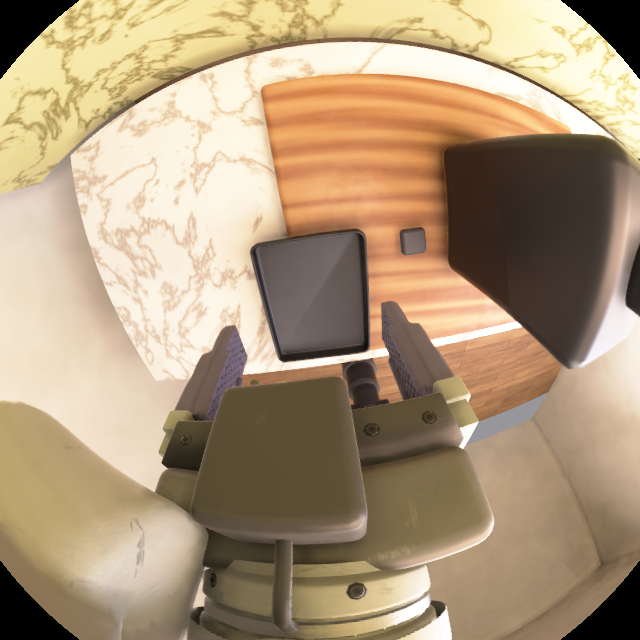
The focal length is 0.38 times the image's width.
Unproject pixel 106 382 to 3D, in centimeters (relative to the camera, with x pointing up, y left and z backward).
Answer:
(-26.5, 90.4, -71.4)

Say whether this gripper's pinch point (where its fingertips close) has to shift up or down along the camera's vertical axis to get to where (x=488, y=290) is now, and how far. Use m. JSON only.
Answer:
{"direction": "up", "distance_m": 0.052}

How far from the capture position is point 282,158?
334mm

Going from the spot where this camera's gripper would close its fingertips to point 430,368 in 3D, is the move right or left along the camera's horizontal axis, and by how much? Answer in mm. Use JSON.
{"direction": "right", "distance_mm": 52}

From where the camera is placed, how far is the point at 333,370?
1.809m

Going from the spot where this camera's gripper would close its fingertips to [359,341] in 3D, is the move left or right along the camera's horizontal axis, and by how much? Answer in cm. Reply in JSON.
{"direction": "right", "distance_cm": 9.3}

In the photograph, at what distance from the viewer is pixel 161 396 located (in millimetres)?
1073

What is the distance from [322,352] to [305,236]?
0.255 metres

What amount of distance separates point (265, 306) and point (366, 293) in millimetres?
190

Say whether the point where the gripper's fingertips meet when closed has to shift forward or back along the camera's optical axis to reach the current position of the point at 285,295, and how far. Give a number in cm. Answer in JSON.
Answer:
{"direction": "forward", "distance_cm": 30.2}

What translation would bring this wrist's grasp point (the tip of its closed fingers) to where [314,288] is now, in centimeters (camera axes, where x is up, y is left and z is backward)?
(6.7, 0.4, -29.7)

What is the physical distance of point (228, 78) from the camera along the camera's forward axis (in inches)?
10.10

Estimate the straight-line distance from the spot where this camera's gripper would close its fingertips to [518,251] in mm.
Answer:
268

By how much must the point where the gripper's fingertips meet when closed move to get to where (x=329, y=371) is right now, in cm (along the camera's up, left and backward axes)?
(-38.6, -7.9, -165.5)

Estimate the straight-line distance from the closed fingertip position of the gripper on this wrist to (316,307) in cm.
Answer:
31.9

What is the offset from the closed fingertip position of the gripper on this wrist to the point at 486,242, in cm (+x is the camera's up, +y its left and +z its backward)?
(11.9, -24.5, -11.9)

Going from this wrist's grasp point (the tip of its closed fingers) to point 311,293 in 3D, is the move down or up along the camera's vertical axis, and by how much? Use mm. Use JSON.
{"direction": "up", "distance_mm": 58}

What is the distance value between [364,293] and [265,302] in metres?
0.190

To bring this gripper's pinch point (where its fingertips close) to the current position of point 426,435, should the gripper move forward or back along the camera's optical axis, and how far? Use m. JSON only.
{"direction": "back", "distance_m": 0.100}

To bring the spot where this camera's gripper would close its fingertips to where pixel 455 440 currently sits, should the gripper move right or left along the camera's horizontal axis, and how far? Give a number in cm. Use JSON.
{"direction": "right", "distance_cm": 4.4}
